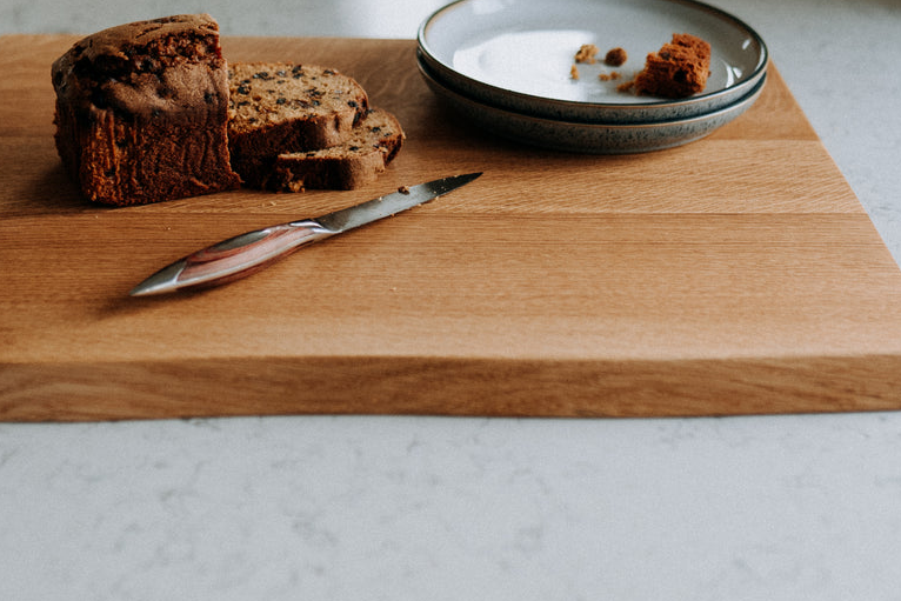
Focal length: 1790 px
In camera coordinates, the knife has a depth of 881 millimeters.
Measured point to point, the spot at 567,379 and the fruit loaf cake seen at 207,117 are 242 millimeters apart.
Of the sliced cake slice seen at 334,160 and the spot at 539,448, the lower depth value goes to the spot at 539,448.
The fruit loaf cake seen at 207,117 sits 932 millimeters from the camera.
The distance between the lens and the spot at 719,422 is 828 millimeters.
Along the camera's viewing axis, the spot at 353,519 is 773 millimeters out.
